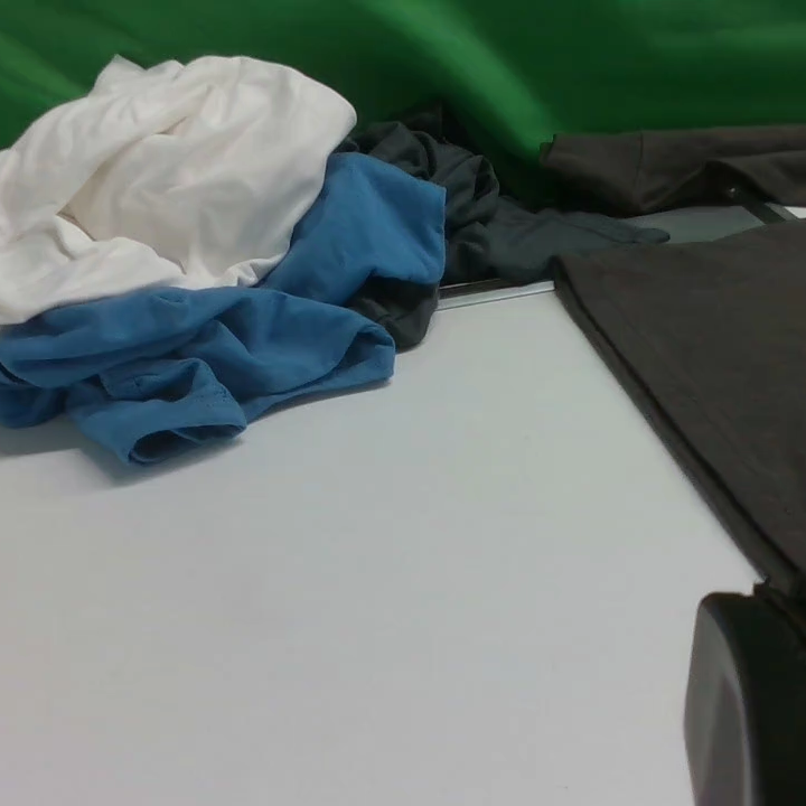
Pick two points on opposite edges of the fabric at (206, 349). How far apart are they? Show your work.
Real size ≈ 21.5 cm
Edge pixels: (73, 420), (442, 224)
Apparent size = √((442 − 73)² + (420 − 224)²) = 418 px
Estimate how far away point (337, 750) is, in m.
0.312
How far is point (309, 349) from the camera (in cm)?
49.6
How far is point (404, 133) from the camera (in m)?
0.616
